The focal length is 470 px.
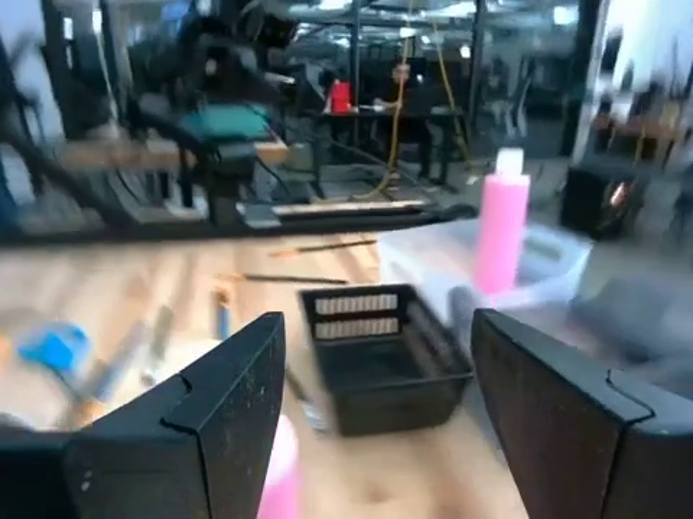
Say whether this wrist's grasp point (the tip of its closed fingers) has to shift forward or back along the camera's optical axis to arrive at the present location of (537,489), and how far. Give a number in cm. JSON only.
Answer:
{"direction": "back", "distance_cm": 3.0}

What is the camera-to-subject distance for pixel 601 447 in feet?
0.206

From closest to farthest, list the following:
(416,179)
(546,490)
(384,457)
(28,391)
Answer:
1. (546,490)
2. (384,457)
3. (28,391)
4. (416,179)

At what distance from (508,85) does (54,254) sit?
4.363 m

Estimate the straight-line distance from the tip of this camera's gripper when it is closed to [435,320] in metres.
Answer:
0.301

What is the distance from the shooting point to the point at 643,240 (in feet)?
11.685

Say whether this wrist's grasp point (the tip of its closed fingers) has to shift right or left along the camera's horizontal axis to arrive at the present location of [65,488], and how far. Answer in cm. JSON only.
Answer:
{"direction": "left", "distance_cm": 3.2}

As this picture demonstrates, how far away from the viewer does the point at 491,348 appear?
9.6 centimetres

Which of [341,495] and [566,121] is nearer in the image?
[341,495]

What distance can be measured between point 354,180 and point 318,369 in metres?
4.427

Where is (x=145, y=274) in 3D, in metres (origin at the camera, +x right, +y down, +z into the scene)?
(-0.260, 0.020, 0.604)

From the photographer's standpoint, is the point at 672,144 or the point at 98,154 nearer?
the point at 98,154

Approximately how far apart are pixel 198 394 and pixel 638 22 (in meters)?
4.515

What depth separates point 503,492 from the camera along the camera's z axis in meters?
0.292

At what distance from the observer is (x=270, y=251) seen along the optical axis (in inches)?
27.34

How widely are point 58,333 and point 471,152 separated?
14.836ft

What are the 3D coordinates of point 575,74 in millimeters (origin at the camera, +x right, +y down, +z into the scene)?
(1963, -1591, 4017)

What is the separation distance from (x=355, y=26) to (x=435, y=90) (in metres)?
0.938

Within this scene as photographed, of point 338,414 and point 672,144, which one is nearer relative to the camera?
point 338,414

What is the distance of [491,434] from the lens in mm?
339

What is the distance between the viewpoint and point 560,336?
474 mm

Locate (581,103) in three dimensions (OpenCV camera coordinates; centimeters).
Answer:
(198.9, -132.8, 397.2)

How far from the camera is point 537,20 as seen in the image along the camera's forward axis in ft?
13.196

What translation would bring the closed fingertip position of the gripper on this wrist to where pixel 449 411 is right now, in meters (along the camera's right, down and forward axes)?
(0.065, 0.092, 0.232)

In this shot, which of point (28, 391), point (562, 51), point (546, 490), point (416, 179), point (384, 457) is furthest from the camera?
point (416, 179)

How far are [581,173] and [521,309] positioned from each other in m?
3.649

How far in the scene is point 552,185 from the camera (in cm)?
432.0
